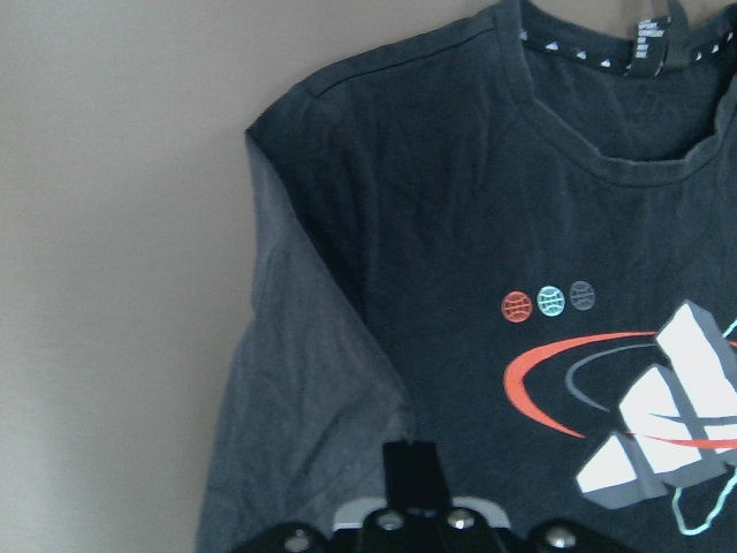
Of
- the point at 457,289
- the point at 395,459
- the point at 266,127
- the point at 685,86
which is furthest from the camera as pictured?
the point at 685,86

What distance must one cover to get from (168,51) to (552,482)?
299 mm

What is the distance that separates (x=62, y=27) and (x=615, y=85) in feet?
0.99

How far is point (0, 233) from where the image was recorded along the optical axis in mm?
220

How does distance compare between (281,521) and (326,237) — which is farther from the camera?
(326,237)

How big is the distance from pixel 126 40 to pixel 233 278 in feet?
0.40

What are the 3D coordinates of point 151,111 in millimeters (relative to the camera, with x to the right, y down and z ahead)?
(-100, -77, 245)

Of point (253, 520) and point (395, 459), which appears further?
point (253, 520)

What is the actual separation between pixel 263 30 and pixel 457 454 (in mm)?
238

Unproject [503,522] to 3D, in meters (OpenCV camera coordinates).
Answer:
(0.029, 0.053, 0.117)

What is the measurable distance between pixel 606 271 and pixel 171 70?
0.26 m

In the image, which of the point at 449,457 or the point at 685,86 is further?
the point at 685,86

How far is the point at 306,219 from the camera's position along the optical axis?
0.27 m

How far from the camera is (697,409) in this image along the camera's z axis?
319 millimetres

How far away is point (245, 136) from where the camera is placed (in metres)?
0.26

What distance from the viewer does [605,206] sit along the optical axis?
0.32 m

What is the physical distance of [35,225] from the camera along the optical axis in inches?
8.82

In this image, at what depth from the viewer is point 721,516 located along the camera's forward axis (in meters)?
0.33

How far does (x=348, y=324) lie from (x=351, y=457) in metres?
0.06

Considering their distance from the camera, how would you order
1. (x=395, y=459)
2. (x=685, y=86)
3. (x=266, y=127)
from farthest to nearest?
1. (x=685, y=86)
2. (x=266, y=127)
3. (x=395, y=459)

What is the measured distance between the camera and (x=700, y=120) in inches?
13.20

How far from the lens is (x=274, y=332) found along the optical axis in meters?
0.23

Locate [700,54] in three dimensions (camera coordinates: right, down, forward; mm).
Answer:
(208, -141, 335)
